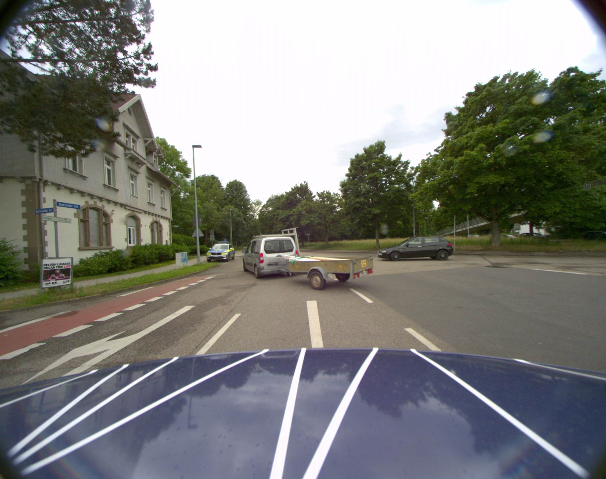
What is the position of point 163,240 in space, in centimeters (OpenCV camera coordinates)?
(-1558, -12, 2362)

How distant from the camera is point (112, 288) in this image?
822 cm

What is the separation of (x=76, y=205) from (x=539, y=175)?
2813 cm

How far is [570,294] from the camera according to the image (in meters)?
5.39

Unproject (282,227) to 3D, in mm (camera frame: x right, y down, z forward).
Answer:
(-4389, -2912, 43674)

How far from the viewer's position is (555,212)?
14.8 meters

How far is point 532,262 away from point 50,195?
2491 cm

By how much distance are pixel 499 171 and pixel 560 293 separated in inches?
592

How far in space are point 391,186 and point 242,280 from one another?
61.1 ft

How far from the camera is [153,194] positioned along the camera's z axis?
21.3 metres

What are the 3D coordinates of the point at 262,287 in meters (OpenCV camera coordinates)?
(-1.55, 1.68, 7.93)

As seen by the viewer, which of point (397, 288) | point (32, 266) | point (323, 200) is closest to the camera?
point (397, 288)

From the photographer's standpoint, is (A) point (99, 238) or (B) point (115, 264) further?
(A) point (99, 238)

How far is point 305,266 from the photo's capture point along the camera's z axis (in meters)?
6.87

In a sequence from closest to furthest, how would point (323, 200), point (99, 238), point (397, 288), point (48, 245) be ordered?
point (397, 288) → point (48, 245) → point (99, 238) → point (323, 200)

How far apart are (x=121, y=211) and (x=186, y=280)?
1077cm

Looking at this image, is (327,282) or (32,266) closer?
(327,282)

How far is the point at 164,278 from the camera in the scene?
9860mm

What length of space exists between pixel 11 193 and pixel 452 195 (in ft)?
88.6

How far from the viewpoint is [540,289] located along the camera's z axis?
230 inches

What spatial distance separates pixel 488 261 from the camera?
1234 cm

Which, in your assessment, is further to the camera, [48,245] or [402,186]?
[402,186]

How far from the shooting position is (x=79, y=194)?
12.2 m
